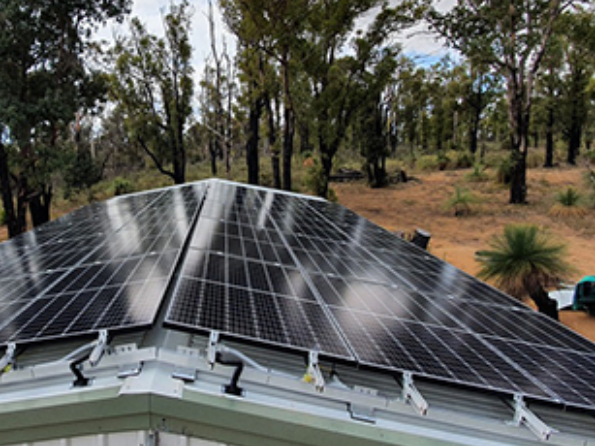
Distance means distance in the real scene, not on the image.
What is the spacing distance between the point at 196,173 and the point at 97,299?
3158 centimetres

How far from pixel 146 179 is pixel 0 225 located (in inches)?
452

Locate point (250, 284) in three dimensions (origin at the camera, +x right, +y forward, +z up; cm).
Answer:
(-41, 331, -48)

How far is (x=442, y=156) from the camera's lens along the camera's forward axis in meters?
34.4

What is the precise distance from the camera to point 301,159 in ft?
110

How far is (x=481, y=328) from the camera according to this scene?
3.86 metres

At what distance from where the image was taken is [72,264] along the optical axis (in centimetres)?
384

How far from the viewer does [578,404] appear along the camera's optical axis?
265 centimetres

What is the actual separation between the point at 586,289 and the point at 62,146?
1481 cm

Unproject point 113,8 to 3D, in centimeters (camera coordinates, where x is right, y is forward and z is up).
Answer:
(-692, 1389, 811)

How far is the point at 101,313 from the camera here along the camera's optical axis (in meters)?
2.42

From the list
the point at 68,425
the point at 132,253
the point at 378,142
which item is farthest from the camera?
the point at 378,142

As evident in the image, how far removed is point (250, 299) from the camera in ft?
9.79

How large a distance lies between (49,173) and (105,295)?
12.3 m

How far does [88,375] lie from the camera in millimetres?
1955

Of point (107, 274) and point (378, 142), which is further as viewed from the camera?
point (378, 142)

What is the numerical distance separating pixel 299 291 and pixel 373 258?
2220 millimetres

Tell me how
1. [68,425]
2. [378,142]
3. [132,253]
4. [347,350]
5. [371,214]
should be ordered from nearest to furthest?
[68,425]
[347,350]
[132,253]
[371,214]
[378,142]

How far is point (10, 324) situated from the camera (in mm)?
2386

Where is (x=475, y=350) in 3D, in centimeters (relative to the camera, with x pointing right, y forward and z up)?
(112, 324, -84)

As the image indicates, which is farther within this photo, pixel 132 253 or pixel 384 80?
pixel 384 80

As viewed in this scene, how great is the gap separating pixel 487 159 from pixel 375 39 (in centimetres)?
1633

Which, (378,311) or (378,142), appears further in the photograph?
(378,142)
